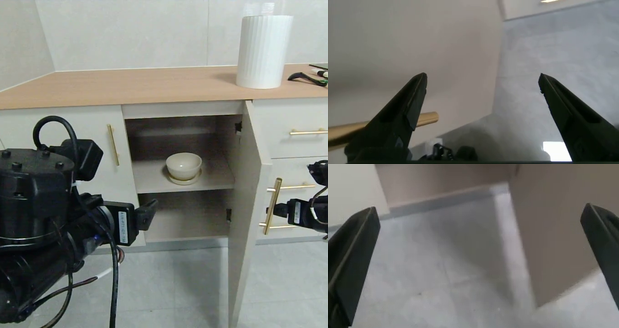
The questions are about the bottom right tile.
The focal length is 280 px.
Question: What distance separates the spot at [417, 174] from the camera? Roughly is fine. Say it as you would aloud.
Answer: eighty-five centimetres

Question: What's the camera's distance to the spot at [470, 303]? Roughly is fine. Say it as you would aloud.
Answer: eighty-three centimetres

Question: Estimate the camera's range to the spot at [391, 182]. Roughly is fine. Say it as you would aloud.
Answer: eighty-three centimetres

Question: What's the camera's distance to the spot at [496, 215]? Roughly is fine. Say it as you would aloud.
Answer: ninety-six centimetres

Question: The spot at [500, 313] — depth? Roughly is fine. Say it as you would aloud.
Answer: eighty-three centimetres

